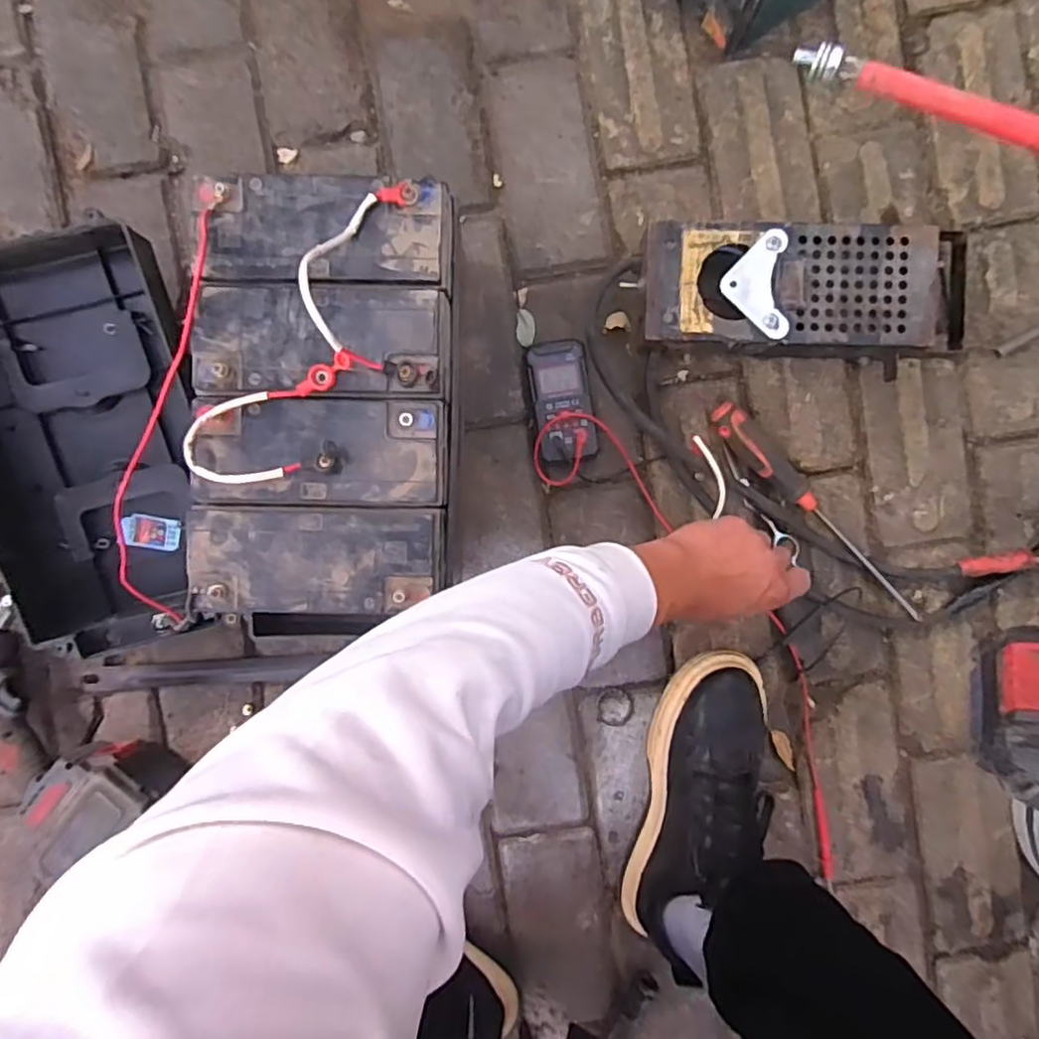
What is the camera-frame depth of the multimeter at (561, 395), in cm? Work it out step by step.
Edges: (552, 341), (569, 466)
True size across the view: about 11.9 cm
Apparent size = sqrt((569 - 552)^2 + (466 - 341)^2) = 126 px
Focal length: about 660 px
Depth = focal length * true size / apparent size = 660 * 11.9 / 126 = 62.3 cm
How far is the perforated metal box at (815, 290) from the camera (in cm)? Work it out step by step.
Edges: (644, 296), (964, 304)
True size across the view: about 29.3 cm
Apparent size = sqrt((964 - 644)^2 + (304 - 296)^2) = 320 px
Depth = focal length * true size / apparent size = 660 * 29.3 / 320 = 60.4 cm
